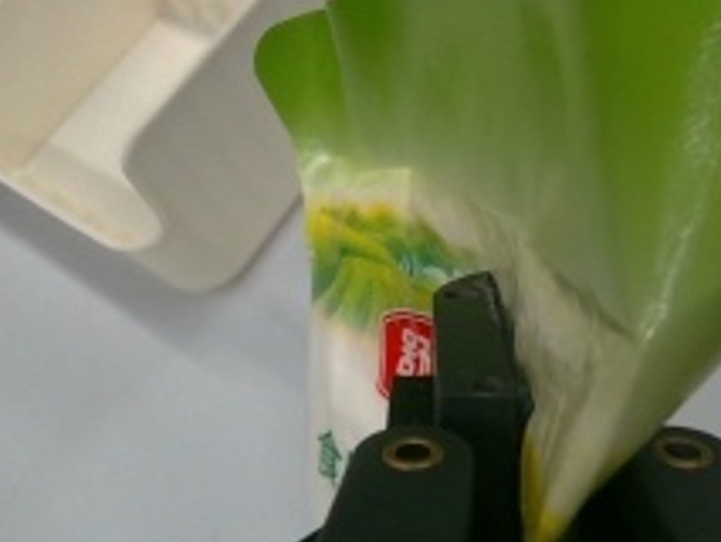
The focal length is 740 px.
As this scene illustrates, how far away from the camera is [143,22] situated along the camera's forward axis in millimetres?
412

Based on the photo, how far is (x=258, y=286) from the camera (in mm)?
309

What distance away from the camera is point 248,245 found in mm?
302

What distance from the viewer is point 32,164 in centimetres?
39.5

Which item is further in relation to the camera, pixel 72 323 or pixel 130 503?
pixel 72 323

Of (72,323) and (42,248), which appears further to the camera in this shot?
(42,248)

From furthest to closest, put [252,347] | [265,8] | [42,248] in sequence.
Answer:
1. [42,248]
2. [252,347]
3. [265,8]

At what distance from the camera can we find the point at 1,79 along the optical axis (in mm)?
374

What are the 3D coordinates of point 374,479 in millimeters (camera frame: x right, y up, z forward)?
(1, -20, 70)

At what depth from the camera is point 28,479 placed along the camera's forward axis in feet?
0.992

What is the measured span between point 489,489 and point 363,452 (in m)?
0.016

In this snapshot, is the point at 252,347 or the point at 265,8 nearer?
the point at 265,8

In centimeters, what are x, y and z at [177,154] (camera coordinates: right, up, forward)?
(-5.8, 3.8, 25.4)

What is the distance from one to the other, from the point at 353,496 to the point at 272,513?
0.200 metres

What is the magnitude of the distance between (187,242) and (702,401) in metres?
0.186

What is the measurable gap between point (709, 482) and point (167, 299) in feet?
0.925

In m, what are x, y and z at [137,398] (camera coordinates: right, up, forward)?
(-0.087, -0.051, 0.303)

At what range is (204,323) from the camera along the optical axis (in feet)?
1.017

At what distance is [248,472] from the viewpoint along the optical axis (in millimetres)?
267

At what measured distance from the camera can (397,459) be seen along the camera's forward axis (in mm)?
74

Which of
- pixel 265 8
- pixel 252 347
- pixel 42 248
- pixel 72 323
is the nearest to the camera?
pixel 265 8

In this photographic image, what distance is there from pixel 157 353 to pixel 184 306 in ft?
0.073

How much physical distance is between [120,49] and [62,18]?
0.032 meters
